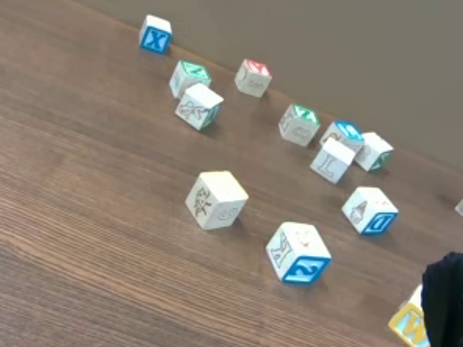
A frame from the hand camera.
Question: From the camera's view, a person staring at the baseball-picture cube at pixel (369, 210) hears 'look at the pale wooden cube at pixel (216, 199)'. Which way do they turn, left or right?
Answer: Left.

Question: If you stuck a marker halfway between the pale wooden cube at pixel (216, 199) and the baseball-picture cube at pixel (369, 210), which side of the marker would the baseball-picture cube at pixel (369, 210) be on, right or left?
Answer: Right.

